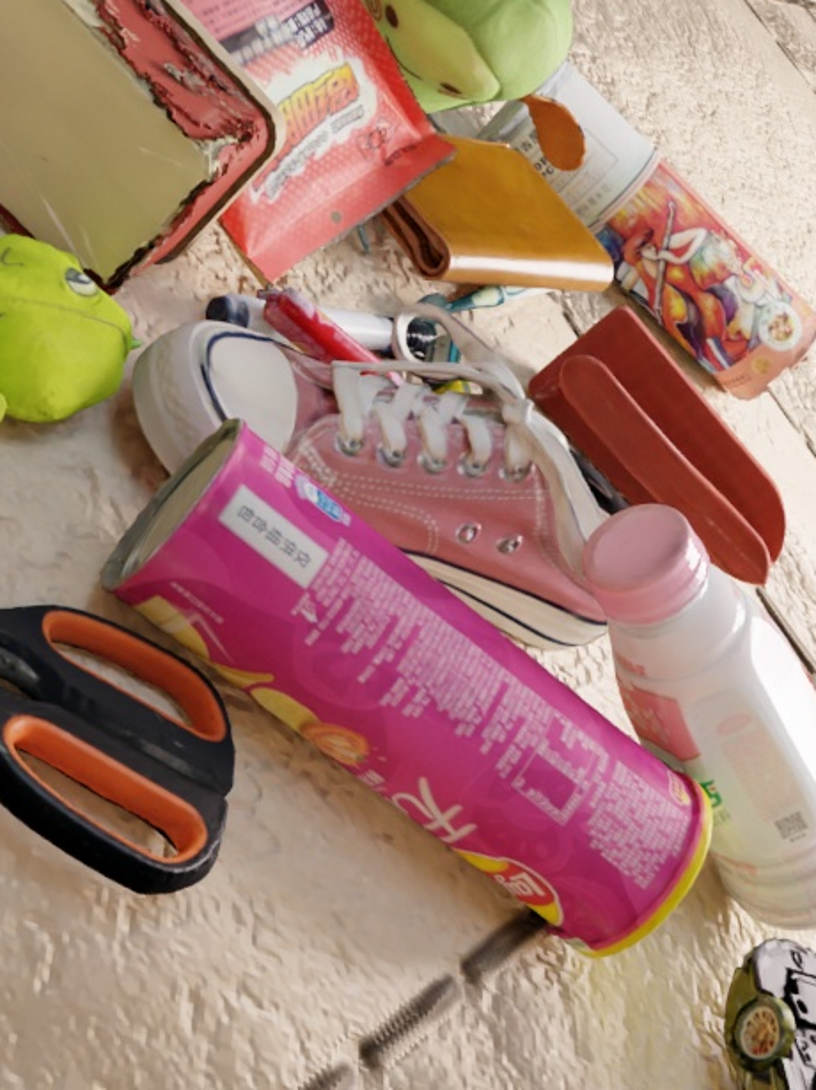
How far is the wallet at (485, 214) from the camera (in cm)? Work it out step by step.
Edges: (386, 222), (594, 234)
Real size across the line of sight ≈ 10.4 cm
Size in pixels = √((594 − 386)² + (234 − 222)²) = 208 px
Focal length ≈ 1630 px
Depth = focal length × real size ÷ size in pixels = 1630 × 10.4 ÷ 208 = 81.5 cm
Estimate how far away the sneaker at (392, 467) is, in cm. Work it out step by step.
Edges: (130, 379), (603, 611)
Real size across the line of sight ≈ 19.9 cm
Size in pixels = √((603 − 130)² + (611 − 379)²) = 527 px
Depth = focal length × real size ÷ size in pixels = 1630 × 19.9 ÷ 527 = 61.6 cm
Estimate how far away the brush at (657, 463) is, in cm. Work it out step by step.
Edges: (572, 345), (766, 581)
Real size across the line of sight ≈ 14.6 cm
Size in pixels = √((766 − 572)² + (581 − 345)²) = 306 px
Depth = focal length × real size ÷ size in pixels = 1630 × 14.6 ÷ 306 = 77.8 cm
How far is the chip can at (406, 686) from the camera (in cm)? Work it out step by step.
Edges: (156, 493), (679, 901)
Real size across the line of sight ≈ 22.0 cm
Size in pixels = √((679 − 156)² + (901 − 493)²) = 663 px
Depth = focal length × real size ÷ size in pixels = 1630 × 22.0 ÷ 663 = 54.1 cm
